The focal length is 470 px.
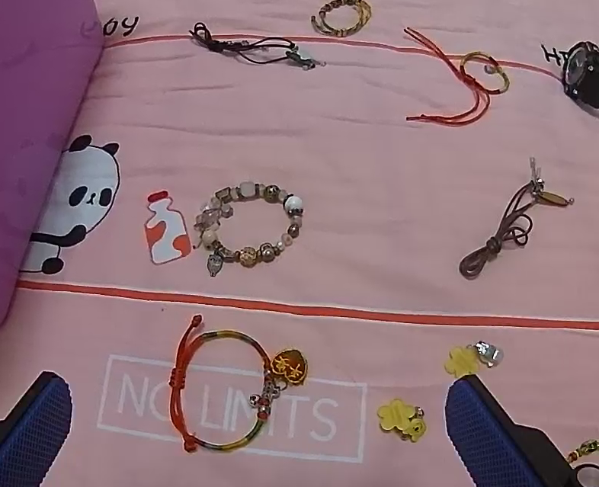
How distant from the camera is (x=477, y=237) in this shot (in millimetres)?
293

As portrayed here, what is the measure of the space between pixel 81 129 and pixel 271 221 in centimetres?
18.2

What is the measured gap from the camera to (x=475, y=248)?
28.9 centimetres

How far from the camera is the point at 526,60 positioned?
38.1 cm

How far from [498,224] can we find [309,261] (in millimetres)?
132

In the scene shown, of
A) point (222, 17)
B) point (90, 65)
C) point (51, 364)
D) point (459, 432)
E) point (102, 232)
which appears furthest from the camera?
point (222, 17)

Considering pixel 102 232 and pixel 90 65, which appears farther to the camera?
pixel 90 65

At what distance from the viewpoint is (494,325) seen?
0.266m

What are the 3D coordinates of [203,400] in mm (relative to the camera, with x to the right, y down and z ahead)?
(-54, 90, 253)

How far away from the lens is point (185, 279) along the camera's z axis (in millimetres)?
286

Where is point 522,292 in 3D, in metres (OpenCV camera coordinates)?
(0.143, 0.031, 0.274)

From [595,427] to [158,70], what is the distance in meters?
0.427

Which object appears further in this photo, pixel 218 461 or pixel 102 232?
pixel 102 232

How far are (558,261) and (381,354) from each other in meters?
0.141

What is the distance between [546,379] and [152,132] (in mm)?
325

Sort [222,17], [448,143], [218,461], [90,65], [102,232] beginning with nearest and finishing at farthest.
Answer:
[218,461] < [102,232] < [448,143] < [90,65] < [222,17]

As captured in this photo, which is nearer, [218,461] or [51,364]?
[218,461]

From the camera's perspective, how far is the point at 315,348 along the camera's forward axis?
26.6cm

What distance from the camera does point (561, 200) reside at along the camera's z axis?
302mm

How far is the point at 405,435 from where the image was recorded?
24.2 centimetres

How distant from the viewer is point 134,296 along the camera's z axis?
0.921ft

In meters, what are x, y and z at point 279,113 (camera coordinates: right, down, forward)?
(-0.014, -0.099, 0.344)

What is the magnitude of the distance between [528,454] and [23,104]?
0.322m
